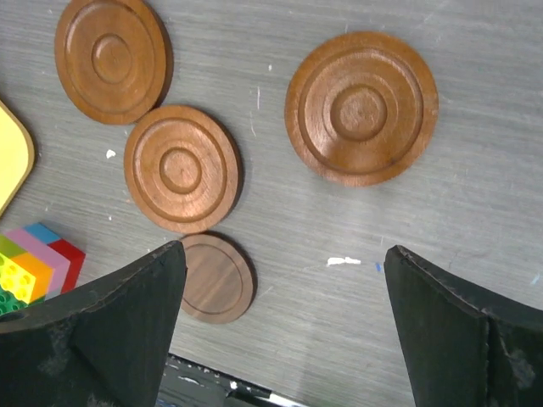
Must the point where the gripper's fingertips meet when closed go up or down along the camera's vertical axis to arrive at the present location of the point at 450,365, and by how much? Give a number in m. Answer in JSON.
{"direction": "down", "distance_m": 0.020}

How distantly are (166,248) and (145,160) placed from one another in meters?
0.210

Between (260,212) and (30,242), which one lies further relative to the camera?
(30,242)

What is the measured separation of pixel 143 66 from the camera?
1.011 feet

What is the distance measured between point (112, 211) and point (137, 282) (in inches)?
11.08

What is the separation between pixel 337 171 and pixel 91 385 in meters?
0.228

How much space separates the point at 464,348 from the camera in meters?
0.080

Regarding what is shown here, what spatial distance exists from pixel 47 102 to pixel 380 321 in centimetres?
36.4

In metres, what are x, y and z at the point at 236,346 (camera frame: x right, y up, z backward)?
(-0.033, -0.138, -0.354)

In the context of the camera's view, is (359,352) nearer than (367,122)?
No

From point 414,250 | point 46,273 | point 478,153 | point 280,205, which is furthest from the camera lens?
point 46,273

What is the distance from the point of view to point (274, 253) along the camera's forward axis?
319 mm

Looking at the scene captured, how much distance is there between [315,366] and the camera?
1.093ft

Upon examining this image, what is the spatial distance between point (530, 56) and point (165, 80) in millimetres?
267

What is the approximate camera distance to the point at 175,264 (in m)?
0.140

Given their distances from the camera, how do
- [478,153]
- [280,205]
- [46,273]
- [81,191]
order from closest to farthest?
[478,153]
[280,205]
[46,273]
[81,191]

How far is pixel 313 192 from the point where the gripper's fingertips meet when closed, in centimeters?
15.2

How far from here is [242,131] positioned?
30.3 centimetres

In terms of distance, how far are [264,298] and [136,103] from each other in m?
0.203

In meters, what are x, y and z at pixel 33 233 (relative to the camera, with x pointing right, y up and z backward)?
(-0.237, -0.030, -0.377)

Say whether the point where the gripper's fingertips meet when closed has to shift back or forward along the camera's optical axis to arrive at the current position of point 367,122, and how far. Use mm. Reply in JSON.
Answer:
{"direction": "forward", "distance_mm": 117}

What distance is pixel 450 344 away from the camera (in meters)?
0.087

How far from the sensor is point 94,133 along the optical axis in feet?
1.141

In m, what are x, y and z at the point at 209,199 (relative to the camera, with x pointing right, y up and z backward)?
(-0.052, 0.003, -0.316)

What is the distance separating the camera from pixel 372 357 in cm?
31.4

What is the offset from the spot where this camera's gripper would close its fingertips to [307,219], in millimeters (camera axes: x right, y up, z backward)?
(25, 7, -154)
